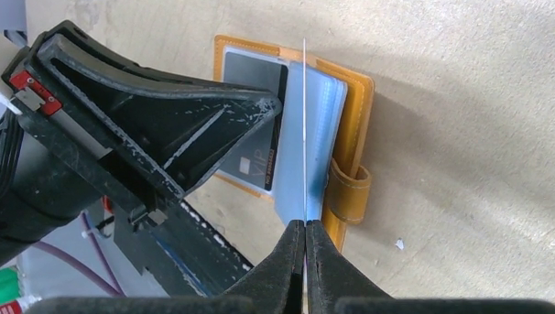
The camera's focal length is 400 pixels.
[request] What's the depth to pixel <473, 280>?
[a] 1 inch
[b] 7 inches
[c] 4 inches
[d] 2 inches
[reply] b
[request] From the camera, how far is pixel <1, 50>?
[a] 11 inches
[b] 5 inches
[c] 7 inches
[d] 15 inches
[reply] c
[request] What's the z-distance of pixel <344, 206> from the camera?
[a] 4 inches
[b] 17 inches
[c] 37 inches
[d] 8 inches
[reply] d
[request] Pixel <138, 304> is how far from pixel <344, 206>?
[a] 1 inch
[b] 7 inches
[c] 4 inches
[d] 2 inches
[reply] b
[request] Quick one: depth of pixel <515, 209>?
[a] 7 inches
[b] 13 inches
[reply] a
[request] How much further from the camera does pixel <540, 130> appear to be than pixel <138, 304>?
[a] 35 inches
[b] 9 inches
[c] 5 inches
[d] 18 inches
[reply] c
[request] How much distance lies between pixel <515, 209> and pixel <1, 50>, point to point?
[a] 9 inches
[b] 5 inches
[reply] a
